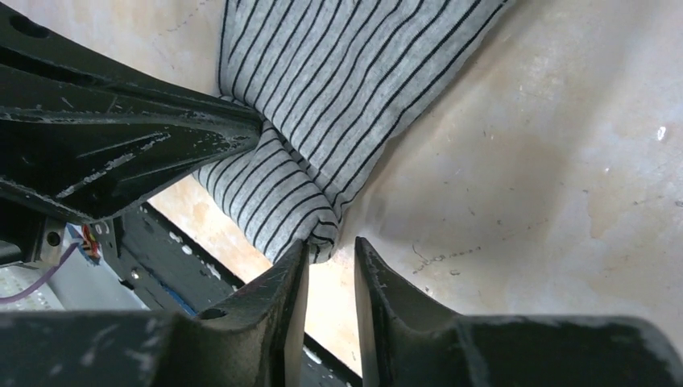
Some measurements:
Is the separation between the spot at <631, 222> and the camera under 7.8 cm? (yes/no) no
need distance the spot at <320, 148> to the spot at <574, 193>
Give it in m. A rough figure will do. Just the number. 0.09
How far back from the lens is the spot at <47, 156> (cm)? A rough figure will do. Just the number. 13
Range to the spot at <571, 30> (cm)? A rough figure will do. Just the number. 9
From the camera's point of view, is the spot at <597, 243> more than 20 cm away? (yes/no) no
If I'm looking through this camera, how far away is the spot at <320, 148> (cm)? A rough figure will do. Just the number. 14
